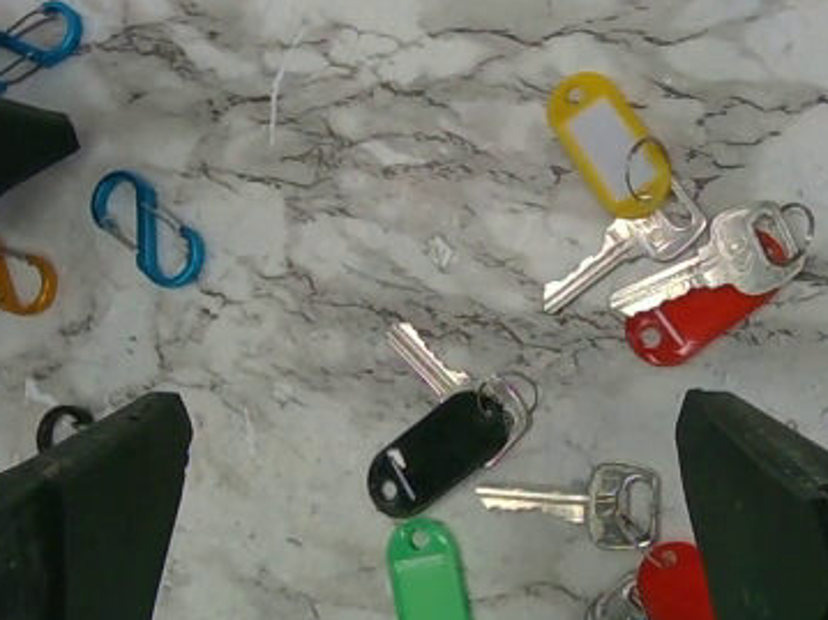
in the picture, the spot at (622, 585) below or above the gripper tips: below
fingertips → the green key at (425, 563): 13.2 centimetres
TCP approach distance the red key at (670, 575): 1.6 centimetres
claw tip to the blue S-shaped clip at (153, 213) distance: 19.4 centimetres
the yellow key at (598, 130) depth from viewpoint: 26.5 centimetres
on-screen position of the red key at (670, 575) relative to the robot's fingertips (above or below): below
